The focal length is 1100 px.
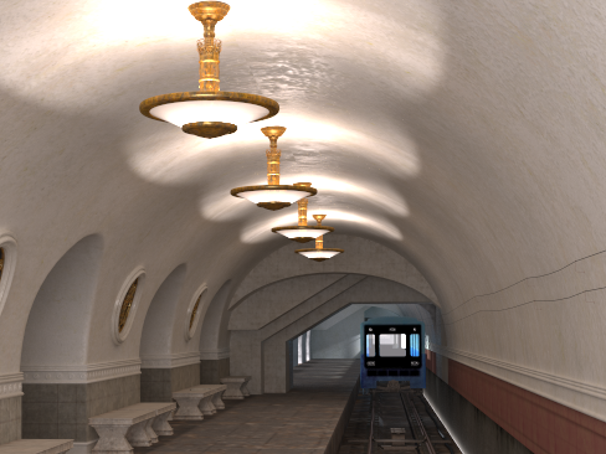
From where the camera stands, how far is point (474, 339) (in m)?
19.2

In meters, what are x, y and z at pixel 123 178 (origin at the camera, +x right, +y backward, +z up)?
(-2.03, -12.43, 0.55)

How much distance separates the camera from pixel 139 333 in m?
17.7

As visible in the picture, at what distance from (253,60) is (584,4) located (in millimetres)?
4912

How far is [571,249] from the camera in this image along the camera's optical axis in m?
8.45

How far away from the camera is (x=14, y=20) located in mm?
7253

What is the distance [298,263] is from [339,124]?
15.1 meters

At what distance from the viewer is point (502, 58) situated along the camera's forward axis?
264 inches

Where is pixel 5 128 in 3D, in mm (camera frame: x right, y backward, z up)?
(-2395, -8818, 795)

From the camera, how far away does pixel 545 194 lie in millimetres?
8372

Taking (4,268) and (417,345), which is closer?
(4,268)

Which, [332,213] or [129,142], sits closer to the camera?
[129,142]

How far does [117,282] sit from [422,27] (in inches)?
357

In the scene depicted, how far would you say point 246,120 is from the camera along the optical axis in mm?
7918

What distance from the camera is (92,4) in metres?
7.52

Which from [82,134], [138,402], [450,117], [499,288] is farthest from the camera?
[138,402]

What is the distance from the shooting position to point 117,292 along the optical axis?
15.6m

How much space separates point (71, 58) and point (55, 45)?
41cm

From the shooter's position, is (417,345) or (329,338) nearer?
(417,345)

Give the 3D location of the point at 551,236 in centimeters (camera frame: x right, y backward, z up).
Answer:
(201, -900, -8)

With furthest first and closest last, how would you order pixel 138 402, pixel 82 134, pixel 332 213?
pixel 332 213
pixel 138 402
pixel 82 134

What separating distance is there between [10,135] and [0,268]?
6.76 ft

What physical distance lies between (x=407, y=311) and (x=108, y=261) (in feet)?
129
